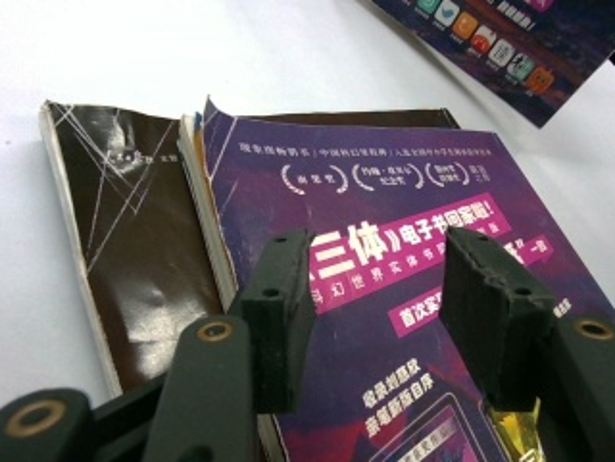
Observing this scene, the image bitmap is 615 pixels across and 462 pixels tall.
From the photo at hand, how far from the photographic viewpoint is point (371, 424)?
123 mm

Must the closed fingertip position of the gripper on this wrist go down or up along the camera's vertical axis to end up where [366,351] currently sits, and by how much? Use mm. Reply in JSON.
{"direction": "down", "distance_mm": 32}

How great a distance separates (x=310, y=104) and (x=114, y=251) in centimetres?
12.5

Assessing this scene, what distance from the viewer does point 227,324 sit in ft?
0.242

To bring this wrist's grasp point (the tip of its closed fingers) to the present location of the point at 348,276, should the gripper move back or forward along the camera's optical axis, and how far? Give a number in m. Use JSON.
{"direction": "forward", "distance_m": 0.036}

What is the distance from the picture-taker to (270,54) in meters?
0.224

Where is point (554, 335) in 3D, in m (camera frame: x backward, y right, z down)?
(-0.064, 0.040, 0.017)

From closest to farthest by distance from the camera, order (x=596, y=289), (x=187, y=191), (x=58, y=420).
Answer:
(x=58, y=420)
(x=187, y=191)
(x=596, y=289)

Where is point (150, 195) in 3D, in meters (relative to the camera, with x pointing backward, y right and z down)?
(-0.144, -0.052, -0.012)

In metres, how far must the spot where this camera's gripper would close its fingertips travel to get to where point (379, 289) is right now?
0.041

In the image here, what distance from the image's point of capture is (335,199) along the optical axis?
0.165 metres

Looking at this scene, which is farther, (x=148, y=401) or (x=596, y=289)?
(x=596, y=289)

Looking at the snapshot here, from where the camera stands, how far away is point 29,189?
0.455 feet

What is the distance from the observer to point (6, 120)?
149mm

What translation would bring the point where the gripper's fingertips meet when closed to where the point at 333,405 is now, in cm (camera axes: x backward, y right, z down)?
(-0.9, -1.2, 4.3)

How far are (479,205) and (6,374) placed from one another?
0.191 metres

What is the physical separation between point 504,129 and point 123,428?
0.947 feet

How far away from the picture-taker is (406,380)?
13.5cm

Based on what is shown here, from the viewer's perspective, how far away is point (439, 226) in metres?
0.181

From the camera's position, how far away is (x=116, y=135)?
148 mm

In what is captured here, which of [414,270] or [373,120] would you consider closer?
[414,270]

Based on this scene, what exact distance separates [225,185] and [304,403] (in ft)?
0.240

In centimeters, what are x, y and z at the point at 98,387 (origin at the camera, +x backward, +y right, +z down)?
(-11.6, -5.5, 4.2)

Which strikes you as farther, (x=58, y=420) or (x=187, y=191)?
(x=187, y=191)

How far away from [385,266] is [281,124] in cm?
7.3

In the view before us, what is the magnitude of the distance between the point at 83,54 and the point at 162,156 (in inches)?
2.48

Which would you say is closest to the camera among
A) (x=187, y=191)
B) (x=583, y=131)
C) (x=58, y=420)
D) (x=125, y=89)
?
(x=58, y=420)
